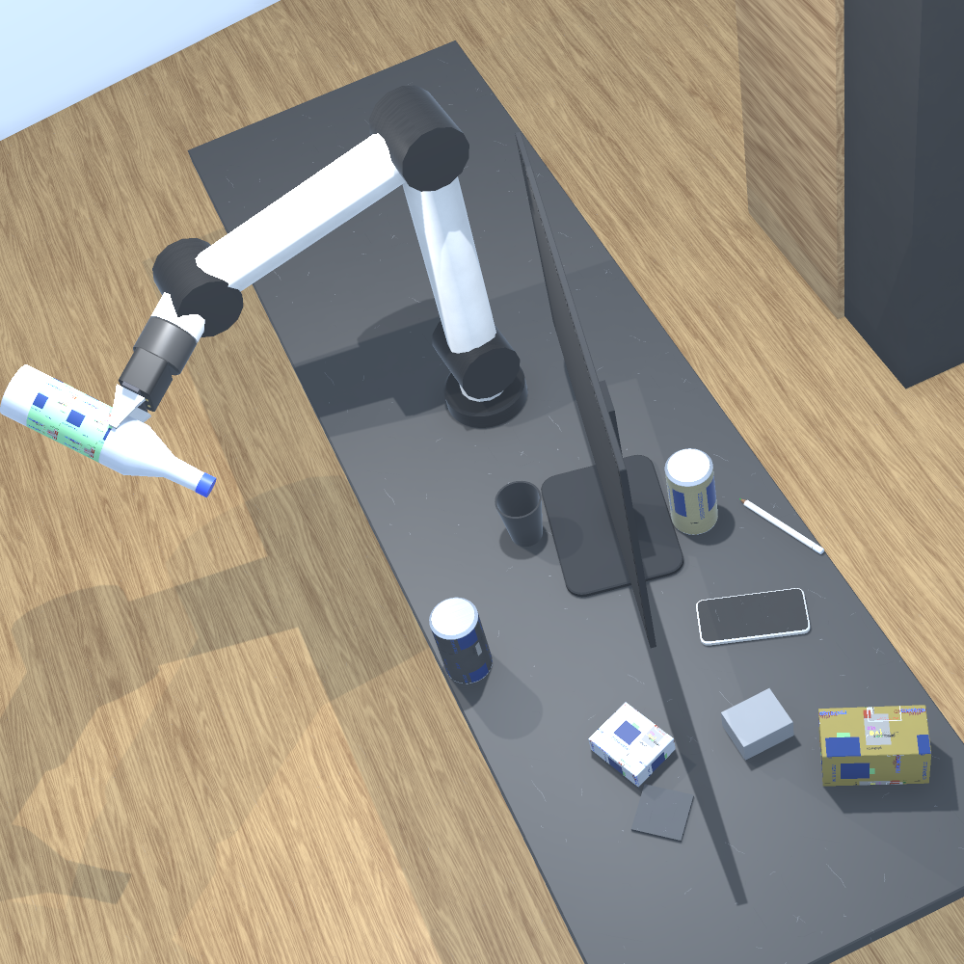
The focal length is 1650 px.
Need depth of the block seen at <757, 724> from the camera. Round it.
About 2.1 meters.
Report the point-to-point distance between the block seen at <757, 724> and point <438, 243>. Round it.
About 0.8 meters.
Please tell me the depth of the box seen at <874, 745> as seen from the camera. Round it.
About 2.0 meters.
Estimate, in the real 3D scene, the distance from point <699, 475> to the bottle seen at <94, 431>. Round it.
About 0.8 meters.
